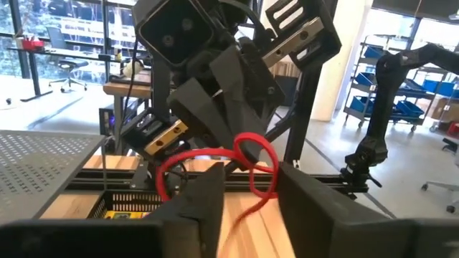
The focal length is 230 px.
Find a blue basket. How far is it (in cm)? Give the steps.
Pixel: (405, 106)
Edge pixels: (399, 101), (419, 116)
Apparent size = √((419 - 399)² + (116 - 101)²) = 25 px
Actual size ≈ 45.1 cm
Depth = focal length · actual size / apparent size = 230 · 45.1 / 25 = 414.9 cm
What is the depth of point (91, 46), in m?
3.762
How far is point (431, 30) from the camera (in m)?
4.082
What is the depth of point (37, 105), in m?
3.369
